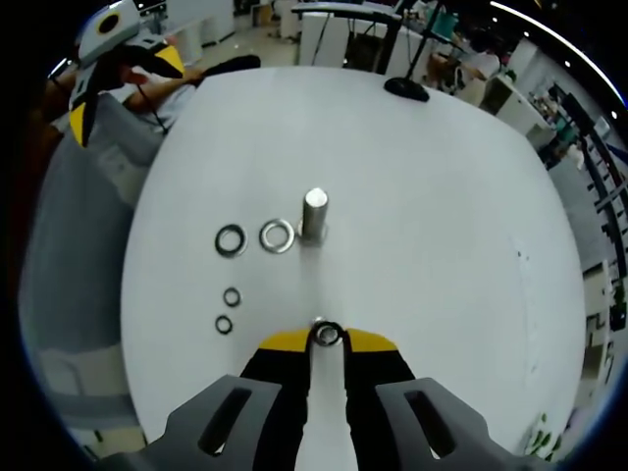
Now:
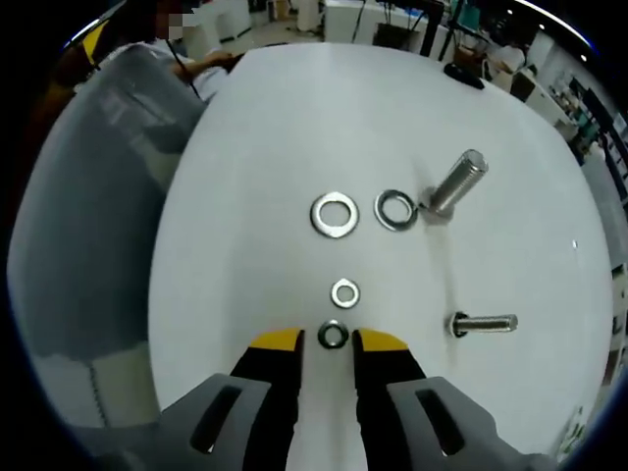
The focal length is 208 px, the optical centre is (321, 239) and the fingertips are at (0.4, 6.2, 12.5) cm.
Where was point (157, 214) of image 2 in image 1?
[125, 236]
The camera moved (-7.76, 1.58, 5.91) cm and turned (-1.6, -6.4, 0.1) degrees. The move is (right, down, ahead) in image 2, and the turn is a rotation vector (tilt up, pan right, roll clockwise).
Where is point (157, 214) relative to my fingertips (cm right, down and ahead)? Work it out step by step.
Match in image 1: (125, 236)
Lens distortion: too large to triangulate
Depth ≈ 16.4 cm
Right of the camera ≈ -16.8 cm
Down from the camera ≈ -2.6 cm
Offset = (right, down, depth) - fingertips = (-16.8, -2.6, 16.4) - (0.4, 6.2, 12.5) = (-17.2, -8.8, 3.9) cm
Between the fingers? no
